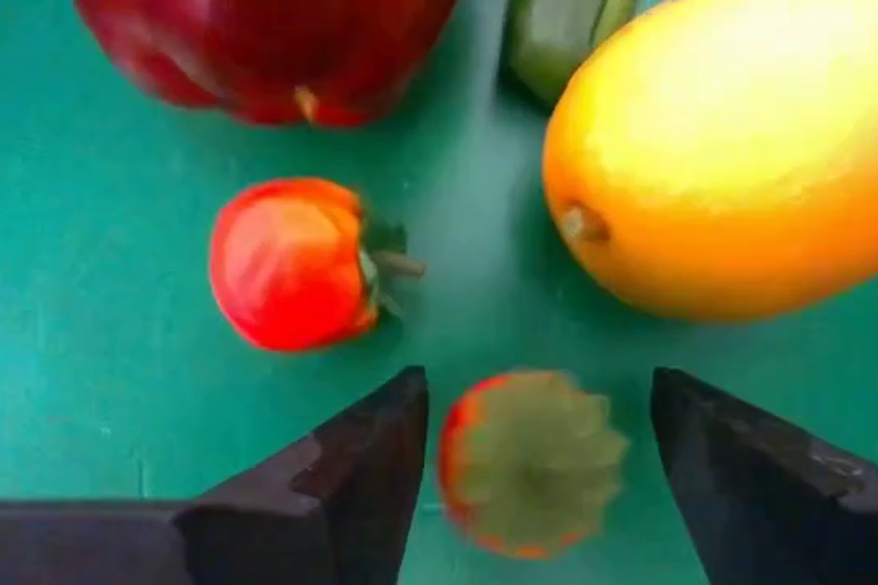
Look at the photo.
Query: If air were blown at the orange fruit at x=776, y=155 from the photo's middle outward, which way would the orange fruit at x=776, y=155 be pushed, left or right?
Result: right
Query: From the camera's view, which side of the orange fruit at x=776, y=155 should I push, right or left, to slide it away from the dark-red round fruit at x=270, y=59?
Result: left
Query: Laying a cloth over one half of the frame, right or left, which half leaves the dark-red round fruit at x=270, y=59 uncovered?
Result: right
